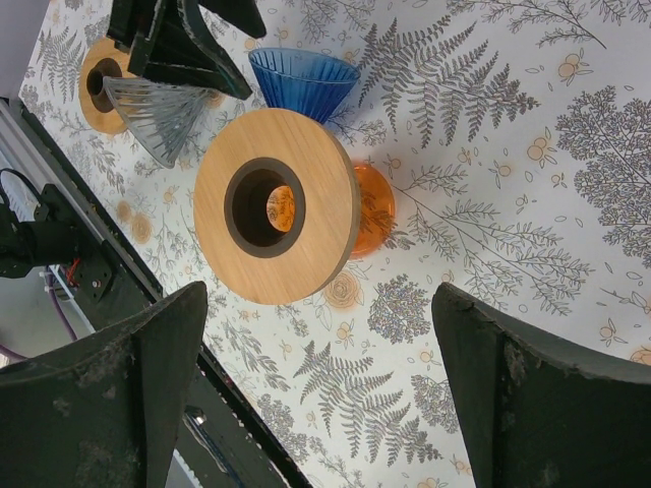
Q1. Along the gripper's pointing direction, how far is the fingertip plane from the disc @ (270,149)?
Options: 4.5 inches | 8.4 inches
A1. 4.5 inches

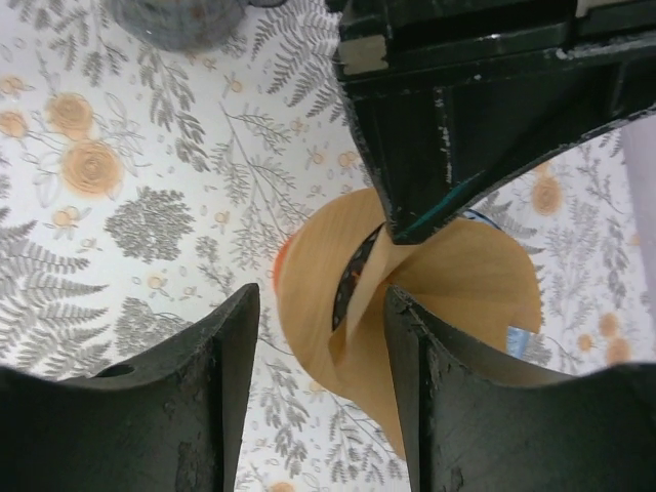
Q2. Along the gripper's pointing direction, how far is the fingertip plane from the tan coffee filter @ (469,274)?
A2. 0.6 inches

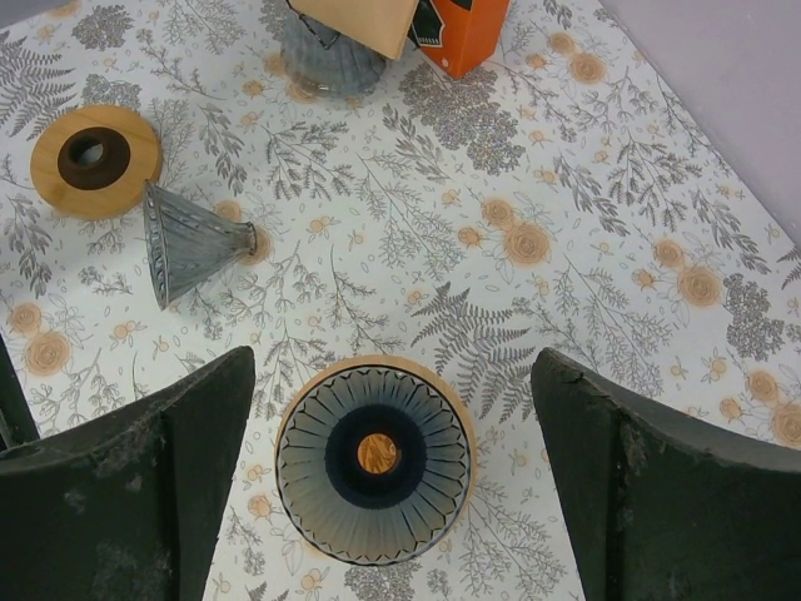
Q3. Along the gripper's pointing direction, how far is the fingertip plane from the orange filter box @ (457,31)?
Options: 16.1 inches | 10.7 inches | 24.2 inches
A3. 16.1 inches

